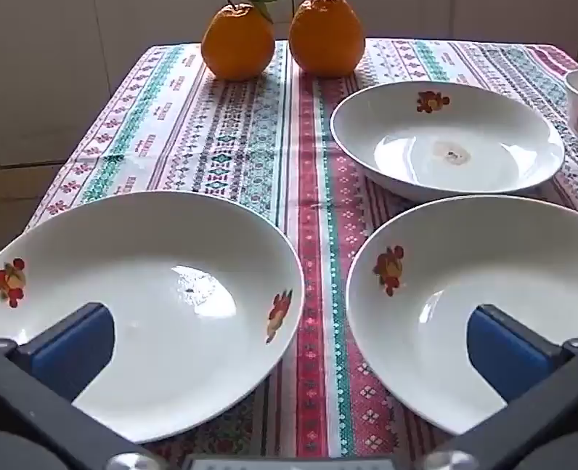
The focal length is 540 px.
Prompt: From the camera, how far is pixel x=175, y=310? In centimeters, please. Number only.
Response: 29.0

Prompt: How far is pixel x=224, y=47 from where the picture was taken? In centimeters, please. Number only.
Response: 52.8

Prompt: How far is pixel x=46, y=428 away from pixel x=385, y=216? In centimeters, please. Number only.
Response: 30.8

